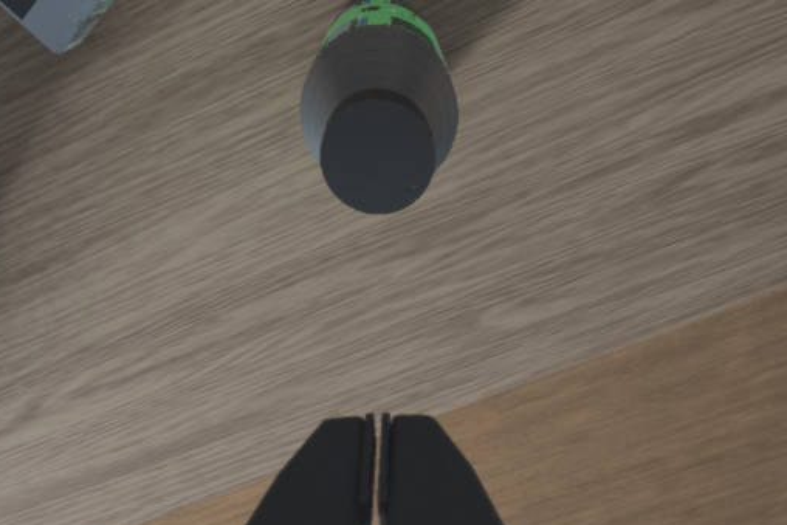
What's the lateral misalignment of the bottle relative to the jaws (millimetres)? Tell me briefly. Approximately 4 millimetres to the left.
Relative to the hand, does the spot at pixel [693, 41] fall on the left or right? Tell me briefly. My answer: right.
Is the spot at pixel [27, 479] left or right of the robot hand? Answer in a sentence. I'm going with left.
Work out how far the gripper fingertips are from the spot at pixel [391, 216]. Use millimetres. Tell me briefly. 273 millimetres away.
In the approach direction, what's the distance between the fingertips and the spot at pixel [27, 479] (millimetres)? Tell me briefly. Roughly 259 millimetres ahead of the tips.
